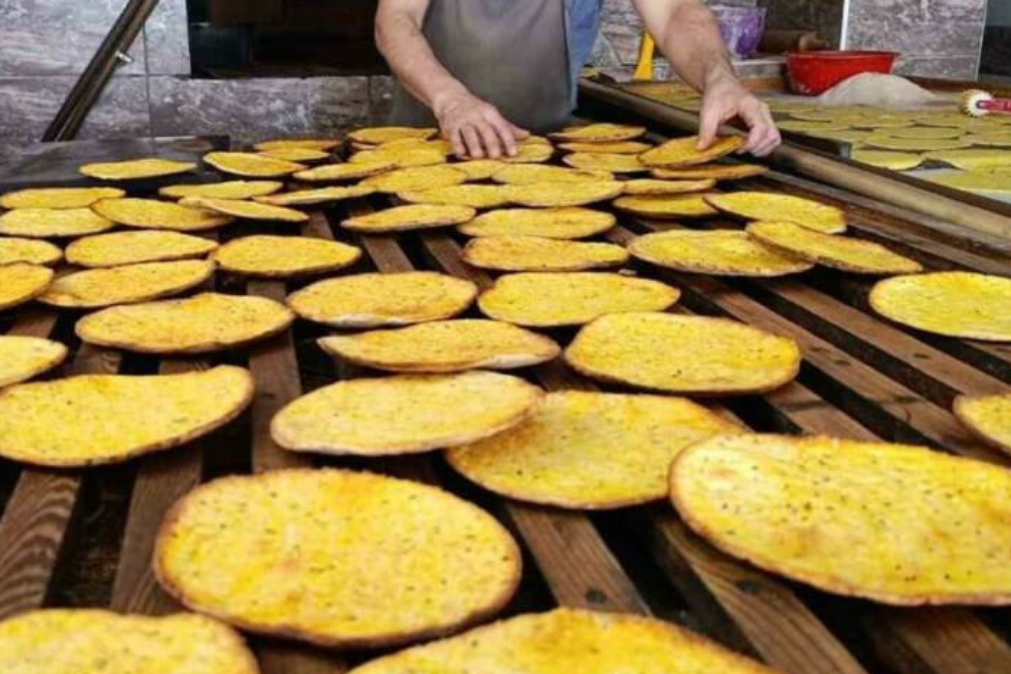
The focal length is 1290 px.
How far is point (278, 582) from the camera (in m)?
0.896
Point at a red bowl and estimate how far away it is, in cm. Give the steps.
Pixel: (833, 66)
Endpoints: (785, 75), (899, 55)
Size in pixels = sqrt((899 - 785)^2 + (75 - 55)^2) = 116 px
Actual size: about 21.7 cm
Depth = focal length * actual size / size in pixels = 1290 * 21.7 / 116 = 241.3 cm
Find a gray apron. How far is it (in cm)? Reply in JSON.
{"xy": [499, 45], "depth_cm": 213.4}
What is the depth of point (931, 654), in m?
0.852
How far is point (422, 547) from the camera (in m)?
0.917
